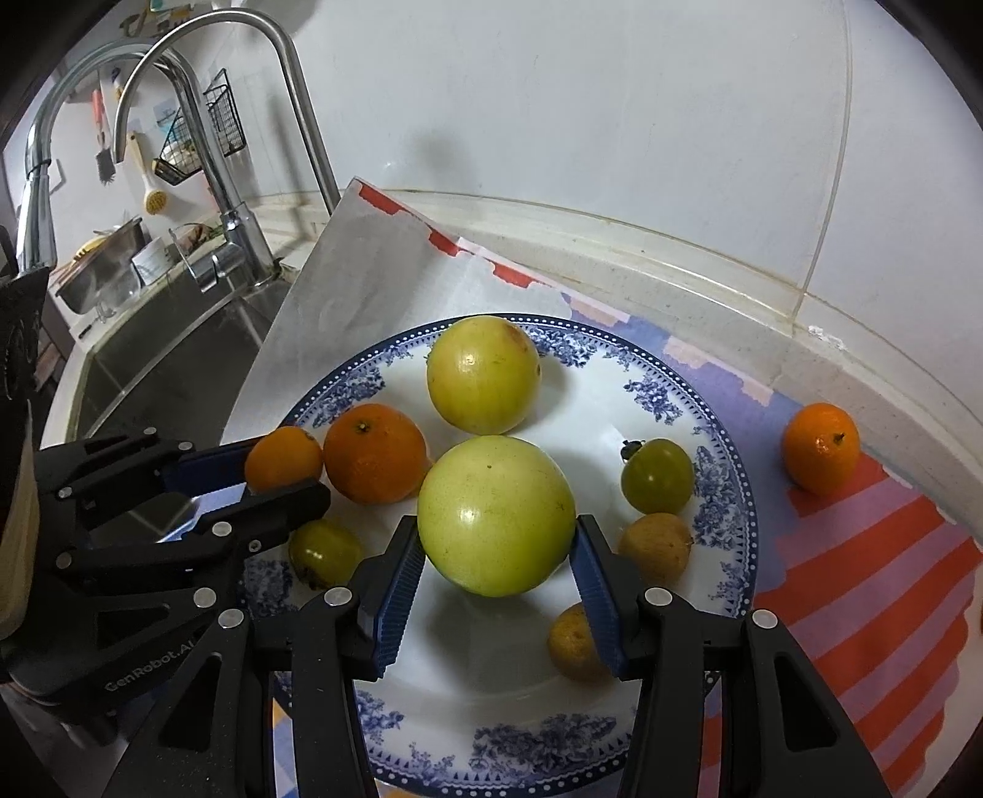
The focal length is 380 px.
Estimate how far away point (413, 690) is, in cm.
10.4
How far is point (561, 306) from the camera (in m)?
0.202
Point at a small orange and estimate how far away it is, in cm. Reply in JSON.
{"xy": [376, 461], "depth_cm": 13.5}
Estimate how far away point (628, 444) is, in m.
0.140
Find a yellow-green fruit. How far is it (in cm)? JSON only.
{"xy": [483, 364], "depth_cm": 14.2}
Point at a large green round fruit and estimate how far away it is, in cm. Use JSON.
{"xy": [496, 514], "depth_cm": 9.6}
